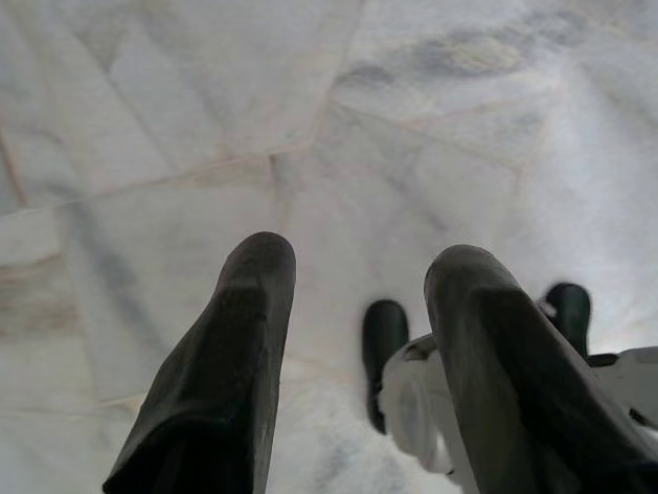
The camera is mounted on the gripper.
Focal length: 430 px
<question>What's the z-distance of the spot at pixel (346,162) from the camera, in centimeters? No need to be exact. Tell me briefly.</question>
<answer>The spot at pixel (346,162) has a depth from the camera of 66cm.</answer>
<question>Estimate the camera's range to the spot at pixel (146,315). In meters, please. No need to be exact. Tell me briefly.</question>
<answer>From the lens, the spot at pixel (146,315) is about 0.66m away.</answer>
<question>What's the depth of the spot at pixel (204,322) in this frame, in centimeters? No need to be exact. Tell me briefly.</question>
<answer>The range from the camera to the spot at pixel (204,322) is 7cm.</answer>
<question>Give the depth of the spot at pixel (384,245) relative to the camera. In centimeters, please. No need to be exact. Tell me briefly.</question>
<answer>From the lens, the spot at pixel (384,245) is about 66cm away.</answer>
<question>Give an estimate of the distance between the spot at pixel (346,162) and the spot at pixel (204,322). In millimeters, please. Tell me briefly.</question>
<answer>The spot at pixel (346,162) and the spot at pixel (204,322) are 606mm apart.</answer>
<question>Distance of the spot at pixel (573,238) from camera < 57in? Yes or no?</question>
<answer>yes</answer>
